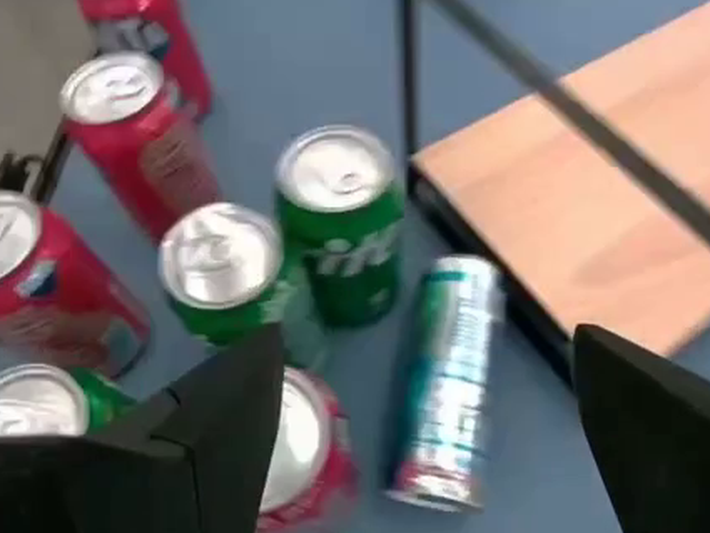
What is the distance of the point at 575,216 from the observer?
330mm

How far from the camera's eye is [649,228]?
0.322 metres

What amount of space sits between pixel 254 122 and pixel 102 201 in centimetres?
13.2

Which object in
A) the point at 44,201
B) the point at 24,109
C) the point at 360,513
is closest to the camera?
the point at 360,513

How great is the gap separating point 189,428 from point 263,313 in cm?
17.4

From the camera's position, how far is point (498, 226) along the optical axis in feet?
1.085

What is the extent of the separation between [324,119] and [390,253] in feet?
0.636

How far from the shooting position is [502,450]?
0.998ft

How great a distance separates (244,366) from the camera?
84 mm

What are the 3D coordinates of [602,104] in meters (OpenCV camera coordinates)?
(0.178, -0.117, 0.375)

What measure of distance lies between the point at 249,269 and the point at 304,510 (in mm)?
97

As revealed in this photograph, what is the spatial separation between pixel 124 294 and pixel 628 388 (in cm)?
30.7

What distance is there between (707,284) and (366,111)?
28.1 cm

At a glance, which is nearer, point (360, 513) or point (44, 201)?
point (360, 513)

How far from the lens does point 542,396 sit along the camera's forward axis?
318mm

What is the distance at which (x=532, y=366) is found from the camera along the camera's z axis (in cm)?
32.7

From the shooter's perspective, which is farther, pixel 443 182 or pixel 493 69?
pixel 493 69

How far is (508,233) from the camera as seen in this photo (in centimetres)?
32.7

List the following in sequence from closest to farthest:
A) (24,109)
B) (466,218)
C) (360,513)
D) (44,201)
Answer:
(360,513) < (466,218) < (44,201) < (24,109)

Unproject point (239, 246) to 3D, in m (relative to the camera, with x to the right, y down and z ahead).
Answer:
(-0.050, -0.009, 0.237)

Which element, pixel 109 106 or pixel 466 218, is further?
pixel 466 218

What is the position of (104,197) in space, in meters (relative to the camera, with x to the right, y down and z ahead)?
(-0.189, -0.052, 0.417)

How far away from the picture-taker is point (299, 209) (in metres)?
0.252
